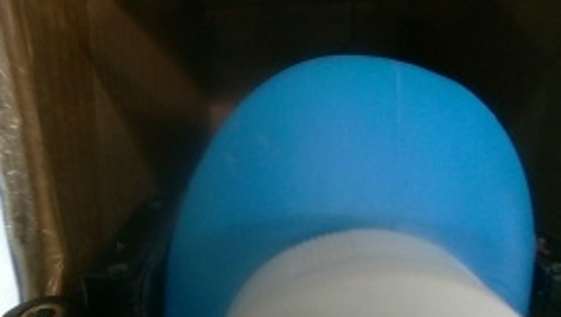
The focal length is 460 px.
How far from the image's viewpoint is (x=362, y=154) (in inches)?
2.76

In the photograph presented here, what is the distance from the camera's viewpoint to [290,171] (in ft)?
0.23

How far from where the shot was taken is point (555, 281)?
0.07 meters

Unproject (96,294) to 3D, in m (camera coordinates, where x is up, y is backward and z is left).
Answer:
(-0.021, -0.070, 0.029)

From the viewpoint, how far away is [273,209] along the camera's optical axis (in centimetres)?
7.0

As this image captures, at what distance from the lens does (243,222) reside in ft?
0.23

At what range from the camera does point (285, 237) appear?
6.9 cm

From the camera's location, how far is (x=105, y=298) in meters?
0.07

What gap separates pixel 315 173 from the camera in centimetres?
7.0

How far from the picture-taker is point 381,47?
23.4 cm
